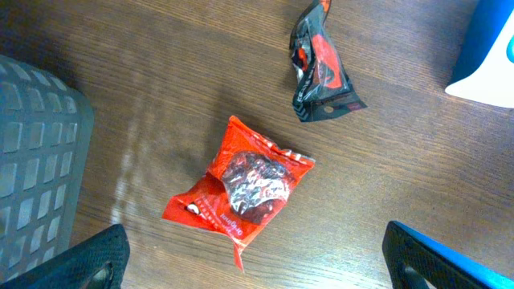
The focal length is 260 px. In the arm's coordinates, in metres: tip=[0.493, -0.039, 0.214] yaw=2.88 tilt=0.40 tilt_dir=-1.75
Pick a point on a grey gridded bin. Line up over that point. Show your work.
Grey gridded bin: pixel (45, 109)
Spot straight below the gripper: (262, 168)
Gap right in the image ≈ -0.192 m
Gap up in the image ≈ 0.055 m
Image right, in the arm's axes = (cos(yaw), sin(yaw)) = (cos(2.88), sin(2.88)) = (-0.966, 0.259)
Image up, in the arm's axes = (-sin(yaw), cos(yaw)) = (-0.259, -0.966)
Move = gap right · image right + gap up · image up = -0.192 · (-0.966, 0.259) + 0.055 · (-0.259, -0.966) = (0.171, -0.103) m
Goal = tip + move = (0.493, -0.039) + (0.171, -0.103) = (0.664, -0.142) m
Distance to move = √(0.171² + (-0.103)²) = 0.200 m
Already lined up (within 0.02 m)? 0.200 ≥ 0.02, so no
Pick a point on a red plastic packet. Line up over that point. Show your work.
Red plastic packet: pixel (236, 199)
Spot straight below the gripper: (262, 168)
Gap right in the image ≈ -0.028 m
Gap up in the image ≈ -0.035 m
Image right, in the arm's axes = (cos(yaw), sin(yaw)) = (cos(2.88), sin(2.88)) = (-0.966, 0.259)
Image up, in the arm's axes = (-sin(yaw), cos(yaw)) = (-0.259, -0.966)
Move = gap right · image right + gap up · image up = -0.028 · (-0.966, 0.259) + (-0.035) · (-0.259, -0.966) = (0.036, 0.027) m
Goal = tip + move = (0.493, -0.039) + (0.036, 0.027) = (0.529, -0.012) m
Distance to move = √(0.036² + 0.027²) = 0.045 m
Already lined up (within 0.02 m)? 0.045 ≥ 0.02, so no
